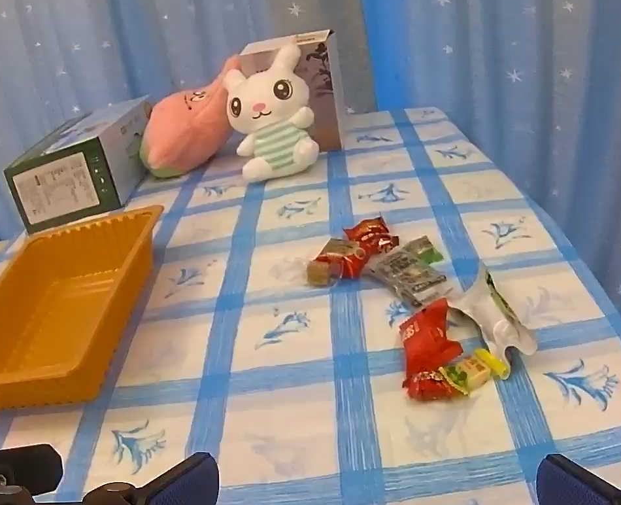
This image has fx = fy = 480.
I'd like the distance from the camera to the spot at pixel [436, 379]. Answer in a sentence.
In this image, the depth of the spot at pixel [436, 379] is roughly 33.1 cm.

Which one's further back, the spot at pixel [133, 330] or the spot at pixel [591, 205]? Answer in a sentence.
Seen from the camera, of the spot at pixel [133, 330] and the spot at pixel [591, 205] the further one is the spot at pixel [591, 205].

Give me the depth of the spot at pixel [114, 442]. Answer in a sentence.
The distance between the lens and the spot at pixel [114, 442] is 35.8 cm.

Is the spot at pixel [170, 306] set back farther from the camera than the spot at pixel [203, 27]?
No

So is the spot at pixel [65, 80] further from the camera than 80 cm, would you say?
Yes

